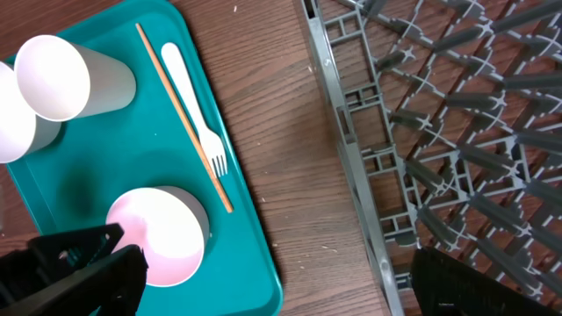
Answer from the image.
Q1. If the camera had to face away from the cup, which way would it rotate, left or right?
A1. right

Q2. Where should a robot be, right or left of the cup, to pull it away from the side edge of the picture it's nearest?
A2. right

